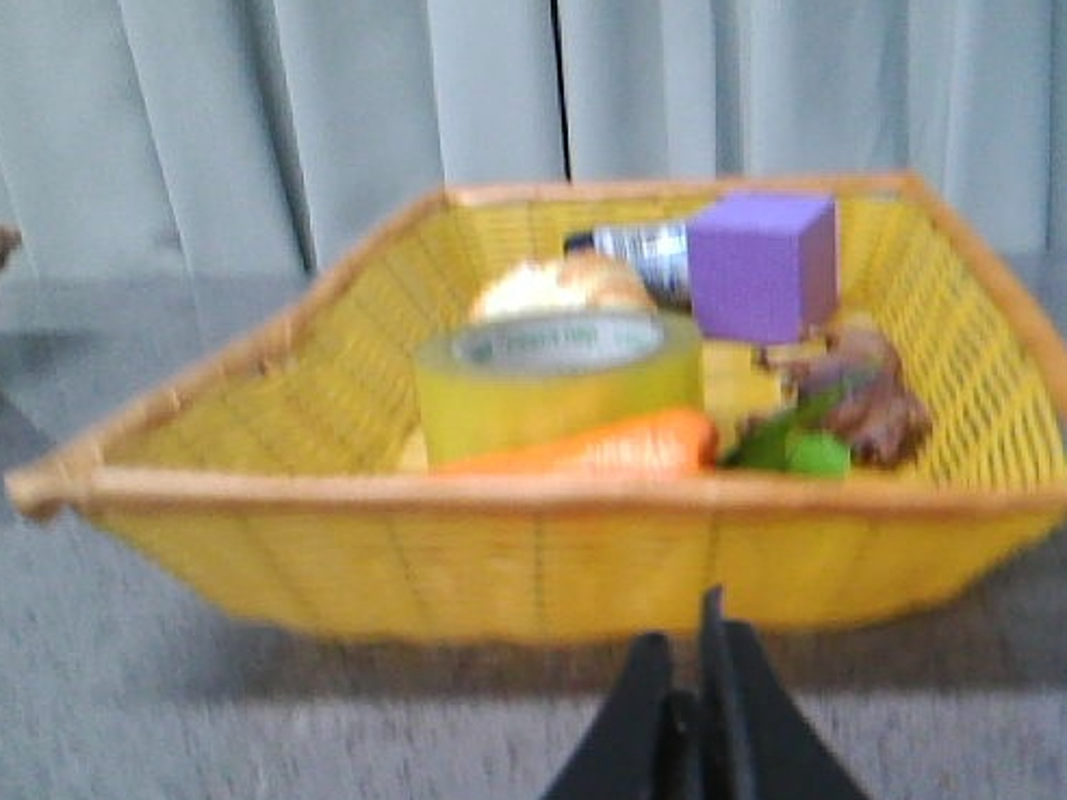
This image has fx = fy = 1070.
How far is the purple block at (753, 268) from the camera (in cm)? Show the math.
Physical span ≈ 7.7 cm
Edge pixels: (688, 268), (836, 268)
Span in the image = 836 - 688 = 148 px
Depth = focal length × physical span / span in the image = 1070 × 7.7 / 148 = 55.7 cm
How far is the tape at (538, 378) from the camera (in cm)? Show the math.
Physical span ≈ 10.4 cm
Edge pixels: (419, 401), (698, 345)
Span in the image = √((698 - 419)² + (401 - 345)²) = 285 px
Depth = focal length × physical span / span in the image = 1070 × 10.4 / 285 = 39.0 cm
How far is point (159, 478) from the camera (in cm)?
27.5
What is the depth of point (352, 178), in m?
0.755
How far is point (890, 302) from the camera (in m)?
0.551
